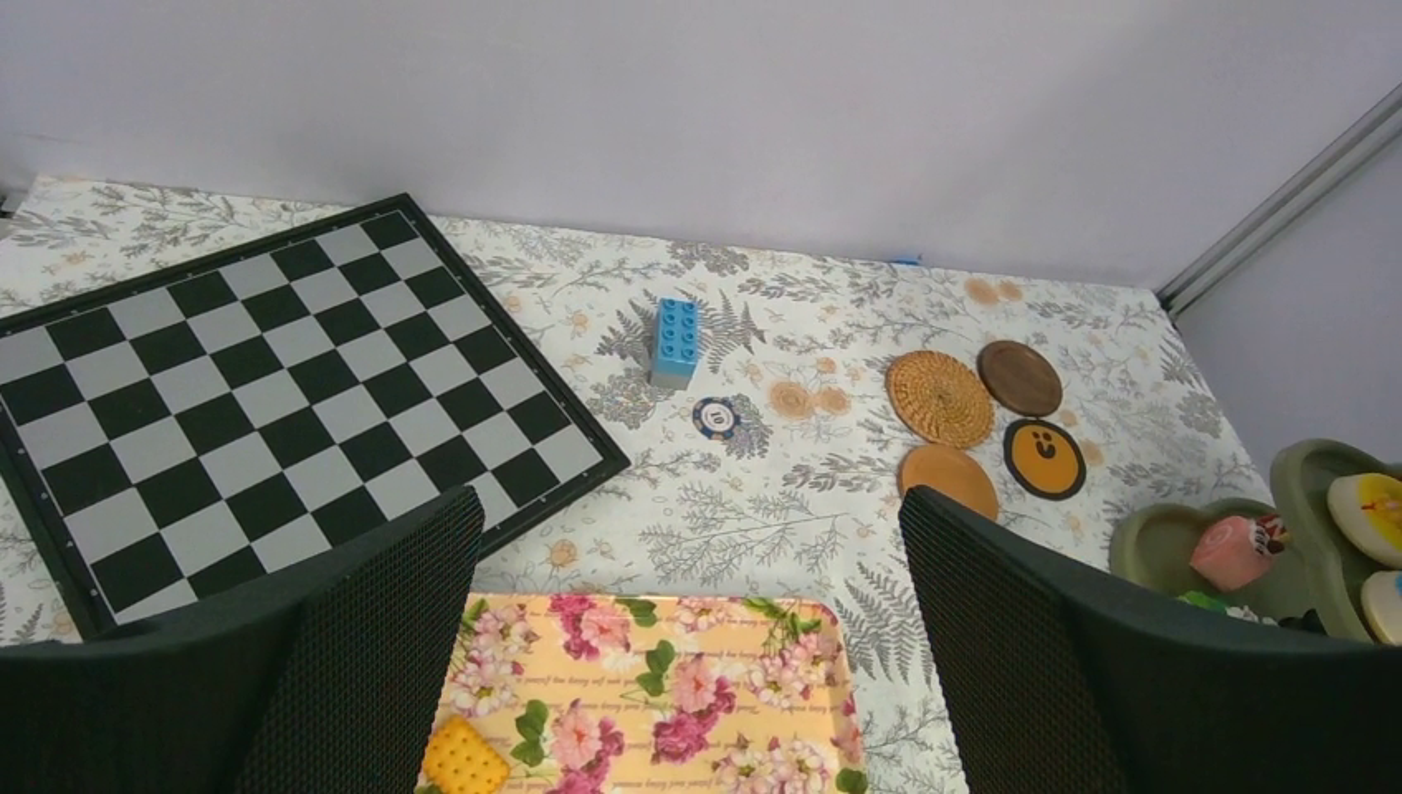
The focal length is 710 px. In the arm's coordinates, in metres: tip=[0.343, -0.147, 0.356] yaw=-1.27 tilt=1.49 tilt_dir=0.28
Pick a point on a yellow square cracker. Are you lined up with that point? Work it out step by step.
Yellow square cracker: pixel (465, 753)
Spot straight below the gripper: (552, 757)
Gap right in the picture ≈ -0.049 m
Gap up in the picture ≈ -0.002 m
Picture right, in the arm's axes = (cos(yaw), sin(yaw)) = (cos(-1.27), sin(-1.27)) = (0.296, -0.955)
Picture up, in the arm's axes = (-sin(yaw), cos(yaw)) = (0.955, 0.296)
Move = gap right × picture right + gap up × picture up = -0.049 × (0.296, -0.955) + (-0.002) × (0.955, 0.296) = (-0.016, 0.046) m
Goal = tip + move = (0.343, -0.147) + (-0.016, 0.046) = (0.327, -0.101) m
Length of the move = √((-0.016)² + 0.046²) = 0.049 m
Lined up (within 0.02 m)? 0.049 ≥ 0.02, so no
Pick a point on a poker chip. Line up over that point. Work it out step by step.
Poker chip: pixel (713, 414)
Spot straight below the gripper: (552, 757)
Gap right in the picture ≈ 0.101 m
Gap up in the picture ≈ 0.260 m
Picture right, in the arm's axes = (cos(yaw), sin(yaw)) = (cos(-1.27), sin(-1.27)) = (0.296, -0.955)
Picture up, in the arm's axes = (-sin(yaw), cos(yaw)) = (0.955, 0.296)
Move = gap right × picture right + gap up × picture up = 0.101 × (0.296, -0.955) + 0.260 × (0.955, 0.296) = (0.278, -0.019) m
Goal = tip + move = (0.343, -0.147) + (0.278, -0.019) = (0.621, -0.166) m
Length of the move = √(0.278² + (-0.019)²) = 0.279 m
Lined up already (within 0.02 m)? 0.279 ≥ 0.02, so no
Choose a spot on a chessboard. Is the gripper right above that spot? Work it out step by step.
Chessboard: pixel (260, 396)
Spot straight below the gripper: (552, 757)
Gap right in the picture ≈ -0.221 m
Gap up in the picture ≈ 0.208 m
Picture right, in the arm's axes = (cos(yaw), sin(yaw)) = (cos(-1.27), sin(-1.27)) = (0.296, -0.955)
Picture up, in the arm's axes = (-sin(yaw), cos(yaw)) = (0.955, 0.296)
Move = gap right × picture right + gap up × picture up = -0.221 × (0.296, -0.955) + 0.208 × (0.955, 0.296) = (0.133, 0.273) m
Goal = tip + move = (0.343, -0.147) + (0.133, 0.273) = (0.476, 0.126) m
Length of the move = √(0.133² + 0.273²) = 0.304 m
Lined up (within 0.02 m)? 0.304 ≥ 0.02, so no
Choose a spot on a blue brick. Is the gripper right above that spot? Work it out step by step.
Blue brick: pixel (678, 321)
Spot straight below the gripper: (552, 757)
Gap right in the picture ≈ 0.061 m
Gap up in the picture ≈ 0.318 m
Picture right, in the arm's axes = (cos(yaw), sin(yaw)) = (cos(-1.27), sin(-1.27)) = (0.296, -0.955)
Picture up, in the arm's axes = (-sin(yaw), cos(yaw)) = (0.955, 0.296)
Move = gap right × picture right + gap up × picture up = 0.061 × (0.296, -0.955) + 0.318 × (0.955, 0.296) = (0.322, 0.036) m
Goal = tip + move = (0.343, -0.147) + (0.322, 0.036) = (0.665, -0.111) m
Length of the move = √(0.322² + 0.036²) = 0.324 m
Lined up (within 0.02 m)? 0.324 ≥ 0.02, so no
